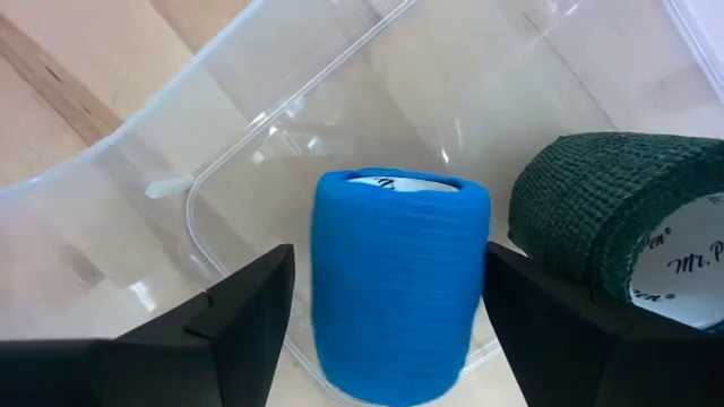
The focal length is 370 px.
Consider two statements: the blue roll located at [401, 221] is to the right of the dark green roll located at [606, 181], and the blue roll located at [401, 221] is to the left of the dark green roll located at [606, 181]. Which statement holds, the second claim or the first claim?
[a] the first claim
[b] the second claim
[b]

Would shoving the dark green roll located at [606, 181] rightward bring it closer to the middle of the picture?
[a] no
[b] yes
[a]

